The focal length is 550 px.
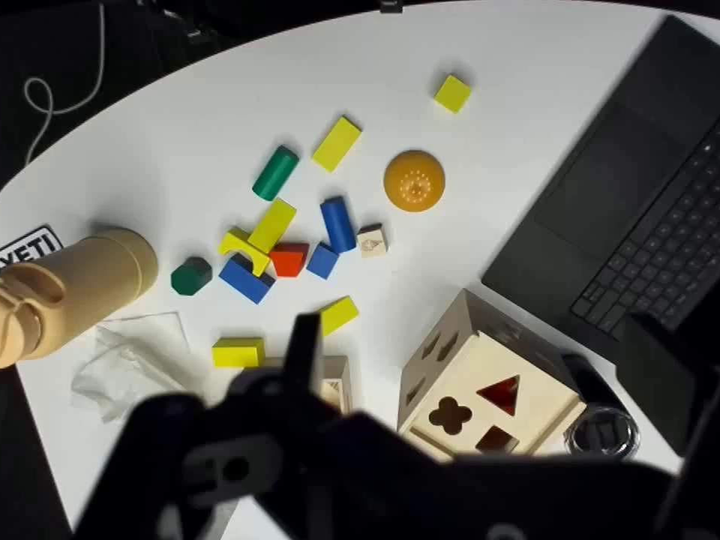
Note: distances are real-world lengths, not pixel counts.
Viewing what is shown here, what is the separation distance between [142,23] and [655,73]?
115.7 centimetres

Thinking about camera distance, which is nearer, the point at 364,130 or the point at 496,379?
the point at 496,379

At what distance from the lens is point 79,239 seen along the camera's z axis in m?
0.707

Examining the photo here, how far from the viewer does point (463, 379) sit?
1.862ft

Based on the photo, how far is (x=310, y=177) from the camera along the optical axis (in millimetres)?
656

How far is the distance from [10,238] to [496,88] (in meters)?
0.628

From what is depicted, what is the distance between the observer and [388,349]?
0.714 metres

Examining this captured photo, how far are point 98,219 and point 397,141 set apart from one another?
38.6cm

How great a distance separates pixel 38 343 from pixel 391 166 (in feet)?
1.322

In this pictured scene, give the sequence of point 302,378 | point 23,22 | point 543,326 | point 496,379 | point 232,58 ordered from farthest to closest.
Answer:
point 23,22, point 543,326, point 232,58, point 496,379, point 302,378

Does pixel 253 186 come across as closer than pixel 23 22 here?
Yes

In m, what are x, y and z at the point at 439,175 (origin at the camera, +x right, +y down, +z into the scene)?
(0.092, -0.108, 0.632)

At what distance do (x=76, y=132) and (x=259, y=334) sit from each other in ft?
1.083

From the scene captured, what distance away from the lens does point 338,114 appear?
2.065ft

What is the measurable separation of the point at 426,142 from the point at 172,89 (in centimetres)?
29.8

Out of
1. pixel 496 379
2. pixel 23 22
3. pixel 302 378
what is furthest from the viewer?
pixel 23 22

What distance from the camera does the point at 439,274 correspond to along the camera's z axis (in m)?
0.676

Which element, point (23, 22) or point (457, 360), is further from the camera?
point (23, 22)

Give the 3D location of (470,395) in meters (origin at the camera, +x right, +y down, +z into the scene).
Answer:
(0.115, 0.131, 0.571)

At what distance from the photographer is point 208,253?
2.289 feet

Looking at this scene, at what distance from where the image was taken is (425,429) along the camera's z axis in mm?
587

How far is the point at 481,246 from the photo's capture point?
0.660 m

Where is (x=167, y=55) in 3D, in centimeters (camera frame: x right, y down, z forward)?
(-45.7, -51.0, 131.7)
